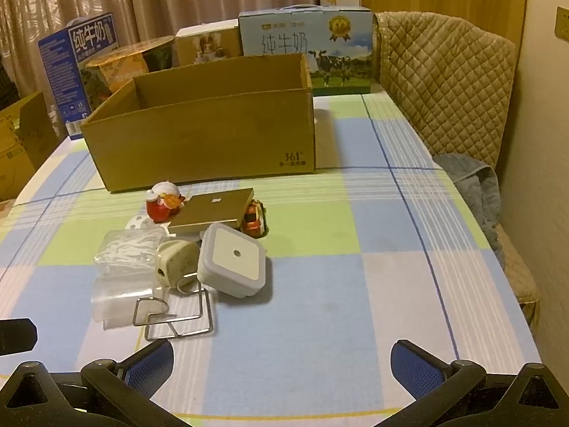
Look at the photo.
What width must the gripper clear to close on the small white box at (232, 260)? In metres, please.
0.066 metres
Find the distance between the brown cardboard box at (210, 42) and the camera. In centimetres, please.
54.7 centimetres
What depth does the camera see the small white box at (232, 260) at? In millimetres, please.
301 millimetres
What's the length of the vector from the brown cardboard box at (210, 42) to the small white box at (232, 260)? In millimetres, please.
512 millimetres
